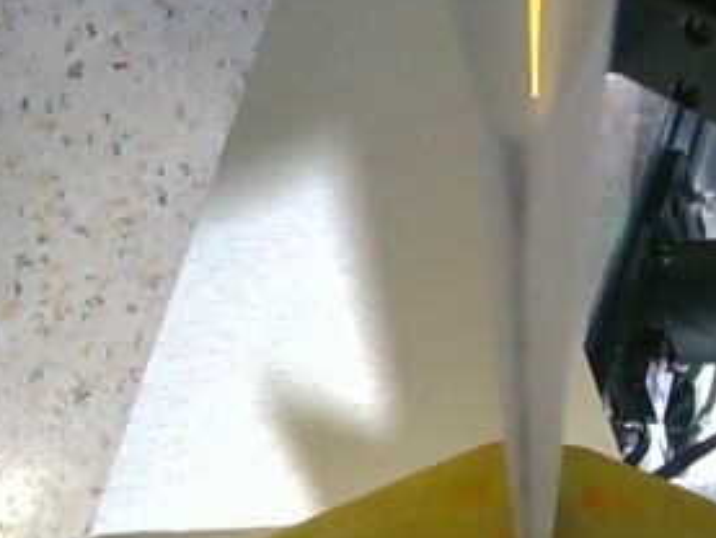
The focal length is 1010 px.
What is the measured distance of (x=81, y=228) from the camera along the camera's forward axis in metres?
0.21

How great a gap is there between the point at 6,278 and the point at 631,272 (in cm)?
35.3

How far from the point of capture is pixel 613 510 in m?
0.08

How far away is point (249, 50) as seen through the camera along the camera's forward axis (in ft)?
0.85

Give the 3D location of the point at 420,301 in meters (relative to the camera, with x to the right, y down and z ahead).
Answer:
(0.009, 0.005, 0.151)

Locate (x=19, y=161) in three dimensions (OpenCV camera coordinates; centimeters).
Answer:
(-6.4, -2.1, 20.3)

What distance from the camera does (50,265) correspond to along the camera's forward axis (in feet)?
0.69

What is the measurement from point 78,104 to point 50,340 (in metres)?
0.05

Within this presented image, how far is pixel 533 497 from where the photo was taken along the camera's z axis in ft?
0.26

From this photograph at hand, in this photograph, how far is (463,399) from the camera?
0.507 ft

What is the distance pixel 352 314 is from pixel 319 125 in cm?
2.8

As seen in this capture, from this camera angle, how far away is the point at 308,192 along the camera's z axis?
0.14 meters

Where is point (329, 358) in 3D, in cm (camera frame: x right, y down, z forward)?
(-0.4, 1.2, 14.9)

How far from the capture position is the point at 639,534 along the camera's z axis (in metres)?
0.07

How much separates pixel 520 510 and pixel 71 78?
16.5 centimetres

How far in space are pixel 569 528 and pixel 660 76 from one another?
0.13m

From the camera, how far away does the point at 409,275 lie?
15.0cm

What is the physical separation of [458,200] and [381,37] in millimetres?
27
